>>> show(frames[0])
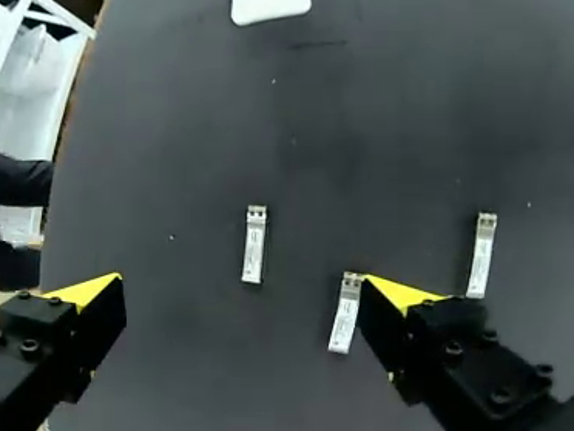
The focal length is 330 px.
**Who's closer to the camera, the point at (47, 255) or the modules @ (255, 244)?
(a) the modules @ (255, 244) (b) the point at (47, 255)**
(a) the modules @ (255, 244)

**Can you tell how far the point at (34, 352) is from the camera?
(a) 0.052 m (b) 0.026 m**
(a) 0.052 m

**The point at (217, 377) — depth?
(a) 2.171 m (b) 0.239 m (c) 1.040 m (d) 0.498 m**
(b) 0.239 m

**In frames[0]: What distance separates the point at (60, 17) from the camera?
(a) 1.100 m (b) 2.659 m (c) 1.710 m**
(a) 1.100 m

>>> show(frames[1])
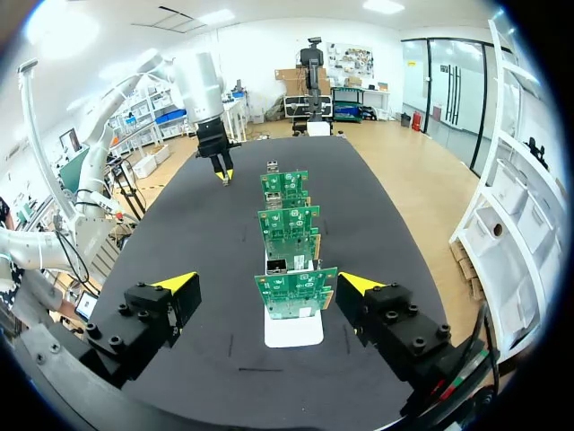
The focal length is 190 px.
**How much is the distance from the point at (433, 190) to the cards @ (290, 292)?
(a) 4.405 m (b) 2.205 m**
(b) 2.205 m

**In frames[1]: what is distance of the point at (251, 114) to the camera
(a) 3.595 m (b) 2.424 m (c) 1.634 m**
(a) 3.595 m

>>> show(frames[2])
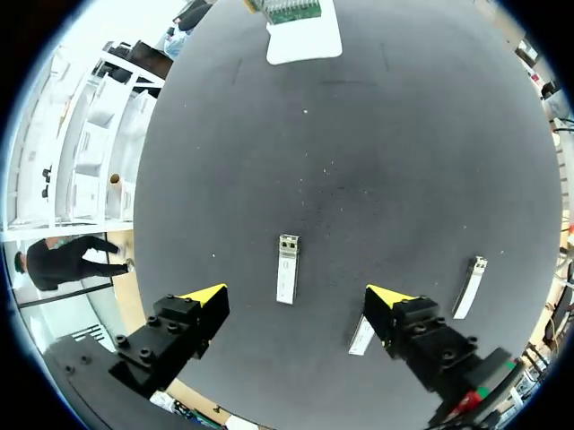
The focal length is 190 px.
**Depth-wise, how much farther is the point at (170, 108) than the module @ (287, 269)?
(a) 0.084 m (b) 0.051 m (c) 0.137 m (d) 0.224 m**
(b) 0.051 m

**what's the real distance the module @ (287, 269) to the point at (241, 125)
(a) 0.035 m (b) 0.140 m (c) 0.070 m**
(b) 0.140 m

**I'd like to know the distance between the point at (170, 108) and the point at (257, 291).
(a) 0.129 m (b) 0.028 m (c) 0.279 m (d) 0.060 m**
(c) 0.279 m

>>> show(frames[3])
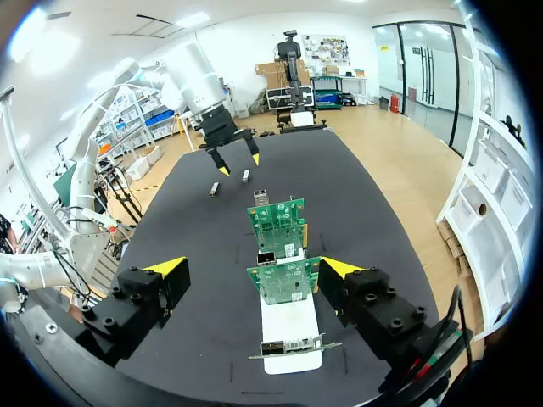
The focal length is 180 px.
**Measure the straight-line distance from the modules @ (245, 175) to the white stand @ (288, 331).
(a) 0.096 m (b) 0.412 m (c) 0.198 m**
(b) 0.412 m

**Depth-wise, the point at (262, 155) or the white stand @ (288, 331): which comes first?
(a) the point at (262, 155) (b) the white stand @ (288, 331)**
(b) the white stand @ (288, 331)

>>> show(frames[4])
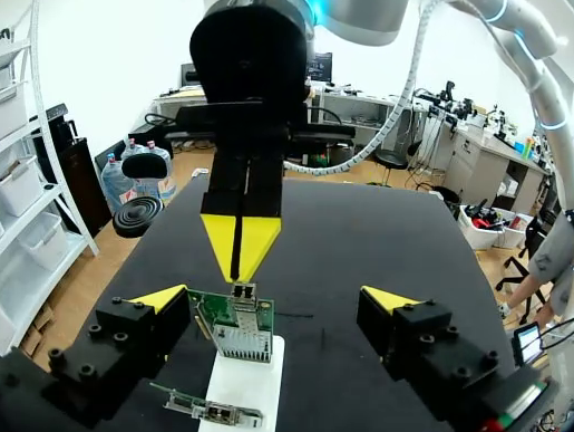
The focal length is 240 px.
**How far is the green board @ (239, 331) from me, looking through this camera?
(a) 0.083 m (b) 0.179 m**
(b) 0.179 m

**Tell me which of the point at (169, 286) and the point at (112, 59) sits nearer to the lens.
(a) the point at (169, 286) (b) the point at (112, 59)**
(a) the point at (169, 286)

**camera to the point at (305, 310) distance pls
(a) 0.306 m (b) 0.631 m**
(a) 0.306 m

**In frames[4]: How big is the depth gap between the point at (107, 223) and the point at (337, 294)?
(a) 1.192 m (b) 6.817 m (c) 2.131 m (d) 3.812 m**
(a) 1.192 m

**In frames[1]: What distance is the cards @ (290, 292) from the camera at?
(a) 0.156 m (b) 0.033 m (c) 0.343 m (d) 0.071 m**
(a) 0.156 m

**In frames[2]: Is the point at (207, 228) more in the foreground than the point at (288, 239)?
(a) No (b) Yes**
(a) No

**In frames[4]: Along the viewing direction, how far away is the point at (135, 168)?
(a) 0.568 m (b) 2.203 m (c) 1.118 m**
(c) 1.118 m

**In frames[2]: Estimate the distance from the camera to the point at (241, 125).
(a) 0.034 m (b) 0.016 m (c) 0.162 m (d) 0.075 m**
(c) 0.162 m

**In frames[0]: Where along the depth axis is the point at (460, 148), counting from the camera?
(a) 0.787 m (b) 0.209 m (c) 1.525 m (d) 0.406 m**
(b) 0.209 m

